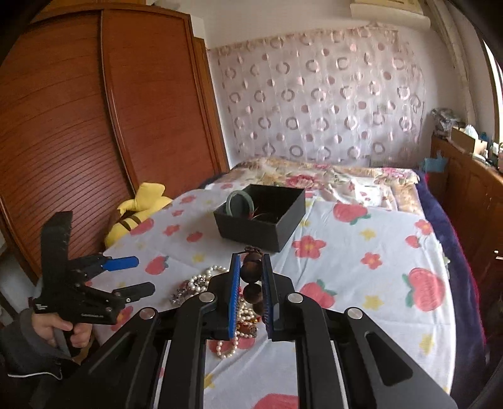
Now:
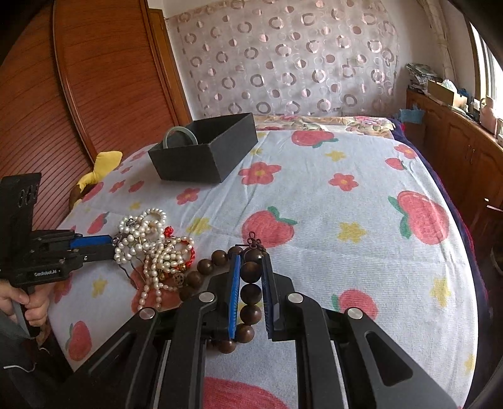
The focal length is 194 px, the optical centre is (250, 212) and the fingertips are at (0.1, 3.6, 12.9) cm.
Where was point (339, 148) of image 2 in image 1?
[370, 225]
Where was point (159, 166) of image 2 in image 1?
[223, 228]
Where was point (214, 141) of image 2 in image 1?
[279, 222]
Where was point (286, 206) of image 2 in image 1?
[329, 280]
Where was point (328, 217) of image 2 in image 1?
[358, 290]
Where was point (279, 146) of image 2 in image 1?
[323, 220]
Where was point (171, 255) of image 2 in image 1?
[244, 310]
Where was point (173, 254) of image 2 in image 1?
[246, 310]
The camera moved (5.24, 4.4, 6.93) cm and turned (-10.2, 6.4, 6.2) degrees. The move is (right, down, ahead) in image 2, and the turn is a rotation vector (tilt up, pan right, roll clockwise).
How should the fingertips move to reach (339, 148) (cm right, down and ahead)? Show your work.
Match in image 1: (370, 225)
Lens distortion: too large to triangulate
Depth by eye ~ 26.9 cm
Right of the camera ~ 13.8 cm
Down from the camera ~ -10.0 cm
Offset = (right, down, depth) - fingertips = (13.8, -10.0, 26.9) - (0.1, 3.6, 12.9) = (13.7, -13.6, 14.0) cm
Between the fingers? no
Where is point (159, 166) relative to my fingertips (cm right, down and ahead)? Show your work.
Match in image 1: (223, 228)
Lens distortion: too large to triangulate
Depth by eye ~ 27.4 cm
Right of the camera ~ -14.2 cm
Down from the camera ~ -7.1 cm
Offset = (right, down, depth) - fingertips = (-14.2, -7.1, 27.4) - (0.1, 3.6, 12.9) = (-14.3, -10.7, 14.5) cm
Between the fingers? no
